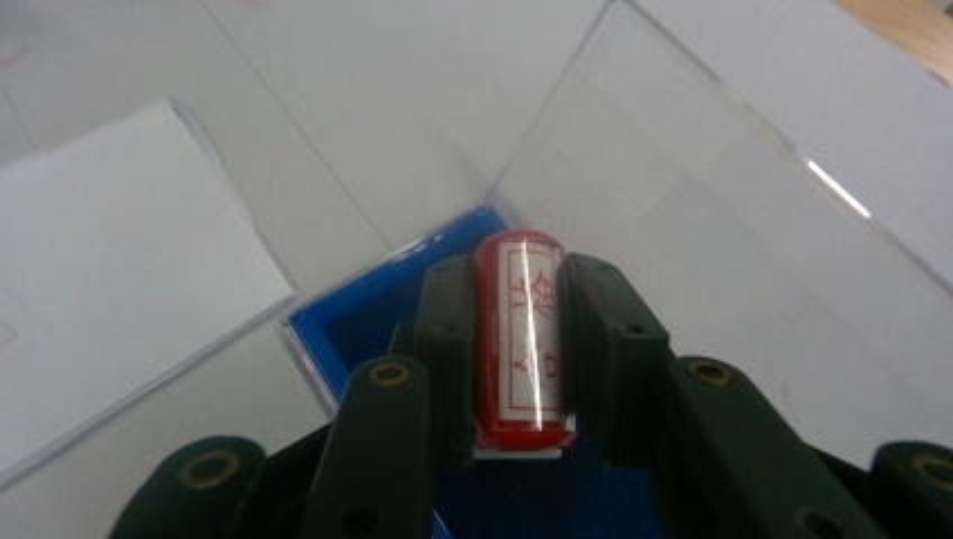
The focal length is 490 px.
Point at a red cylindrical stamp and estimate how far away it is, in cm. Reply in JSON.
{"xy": [524, 421], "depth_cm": 8.6}
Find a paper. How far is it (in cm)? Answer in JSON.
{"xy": [140, 275], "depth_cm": 17.5}
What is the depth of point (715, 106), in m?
0.22
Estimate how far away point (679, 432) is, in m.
0.07
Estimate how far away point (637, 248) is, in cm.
20.4
